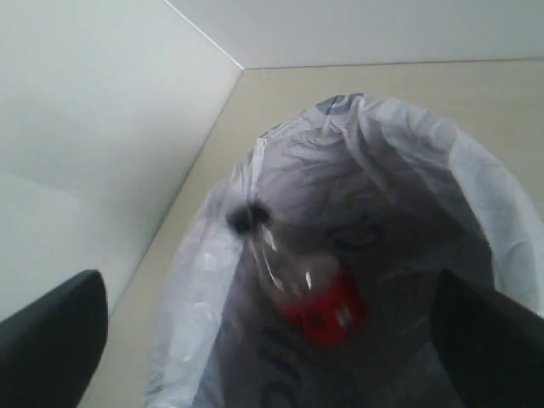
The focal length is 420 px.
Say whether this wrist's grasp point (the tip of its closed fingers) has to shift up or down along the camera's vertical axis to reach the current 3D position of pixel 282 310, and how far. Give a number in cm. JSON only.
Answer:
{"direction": "down", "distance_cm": 7.0}

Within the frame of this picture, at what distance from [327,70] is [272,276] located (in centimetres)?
43.1

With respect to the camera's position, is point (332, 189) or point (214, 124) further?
point (214, 124)

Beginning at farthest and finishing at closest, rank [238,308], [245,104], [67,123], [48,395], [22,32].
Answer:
[245,104] → [67,123] → [22,32] → [238,308] → [48,395]

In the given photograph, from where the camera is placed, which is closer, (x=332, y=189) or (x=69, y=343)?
(x=69, y=343)

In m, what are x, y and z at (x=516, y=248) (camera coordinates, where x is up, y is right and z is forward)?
(-0.024, 0.096, 0.165)

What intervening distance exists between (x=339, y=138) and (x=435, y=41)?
0.982 feet

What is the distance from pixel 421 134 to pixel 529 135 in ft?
0.91

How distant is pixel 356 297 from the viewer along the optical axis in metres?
0.37

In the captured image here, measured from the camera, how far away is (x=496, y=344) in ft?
0.26

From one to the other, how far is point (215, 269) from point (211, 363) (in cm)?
6.8

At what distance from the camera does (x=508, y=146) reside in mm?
439

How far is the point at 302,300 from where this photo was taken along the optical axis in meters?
0.34

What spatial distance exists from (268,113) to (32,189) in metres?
0.38

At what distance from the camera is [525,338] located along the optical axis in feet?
0.25

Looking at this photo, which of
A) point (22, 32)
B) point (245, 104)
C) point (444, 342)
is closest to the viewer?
point (444, 342)

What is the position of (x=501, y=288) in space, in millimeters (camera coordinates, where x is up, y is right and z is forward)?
(-39, 89, 164)

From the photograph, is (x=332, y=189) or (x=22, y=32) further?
(x=22, y=32)

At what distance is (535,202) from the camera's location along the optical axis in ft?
1.31

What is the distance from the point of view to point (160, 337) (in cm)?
29.7

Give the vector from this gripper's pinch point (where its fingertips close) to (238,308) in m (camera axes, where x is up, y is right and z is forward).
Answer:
(-0.065, -0.025, 0.216)

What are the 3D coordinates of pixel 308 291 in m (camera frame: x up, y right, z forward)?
(-0.084, 0.030, 0.334)

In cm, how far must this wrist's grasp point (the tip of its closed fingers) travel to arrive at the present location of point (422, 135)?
14.2

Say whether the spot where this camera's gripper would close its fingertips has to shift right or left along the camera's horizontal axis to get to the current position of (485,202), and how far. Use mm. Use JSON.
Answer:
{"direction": "right", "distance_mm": 93}

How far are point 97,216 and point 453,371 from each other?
2.238 feet

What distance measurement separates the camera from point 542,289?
158 millimetres

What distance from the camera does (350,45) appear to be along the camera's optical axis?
0.59 meters
